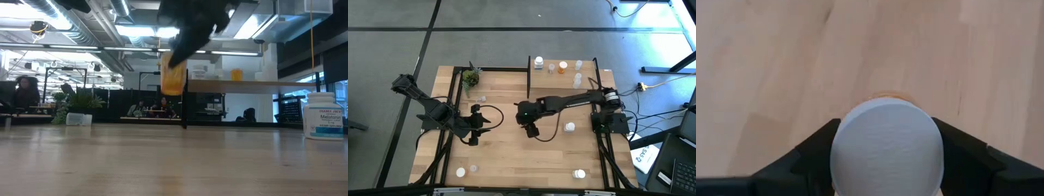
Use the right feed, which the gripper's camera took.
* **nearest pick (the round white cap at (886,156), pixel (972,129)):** the round white cap at (886,156)
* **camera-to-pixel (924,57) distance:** 0.243m
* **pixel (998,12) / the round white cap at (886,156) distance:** 0.256m
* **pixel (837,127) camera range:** 0.093m
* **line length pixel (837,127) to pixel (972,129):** 0.186m
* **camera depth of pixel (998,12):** 0.257m
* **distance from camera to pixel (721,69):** 0.229m
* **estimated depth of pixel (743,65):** 0.231m
